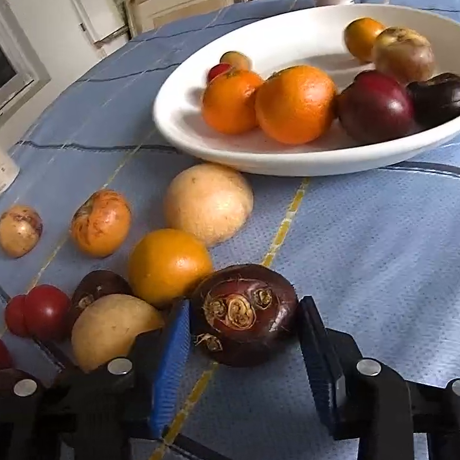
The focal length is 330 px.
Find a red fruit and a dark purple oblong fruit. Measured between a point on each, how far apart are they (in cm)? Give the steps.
Red fruit: at (47, 305), depth ≈ 15.1 cm
Dark purple oblong fruit: at (242, 307), depth ≈ 11.3 cm
Gap in the image plane ≈ 10.8 cm
Depth gap = 15.1 - 11.3 = 3.8 cm
Total distance = √(gap in the image plane² + depth gap²) = √(10.8² + 3.8²) = 11.4 cm
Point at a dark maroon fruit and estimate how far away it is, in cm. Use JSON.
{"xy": [374, 109], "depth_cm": 14.4}
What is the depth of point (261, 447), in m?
0.100
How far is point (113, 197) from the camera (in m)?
0.180
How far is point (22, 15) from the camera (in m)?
0.946
